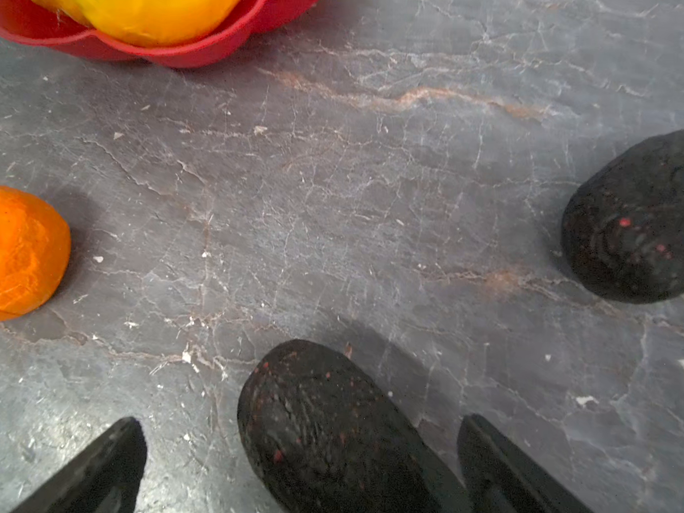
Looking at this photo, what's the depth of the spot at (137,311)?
155 millimeters
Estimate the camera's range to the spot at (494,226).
182 millimeters
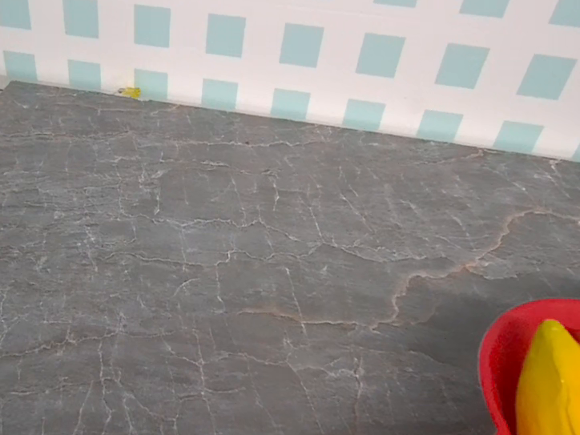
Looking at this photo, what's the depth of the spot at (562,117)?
471 millimeters
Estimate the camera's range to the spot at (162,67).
447 millimeters
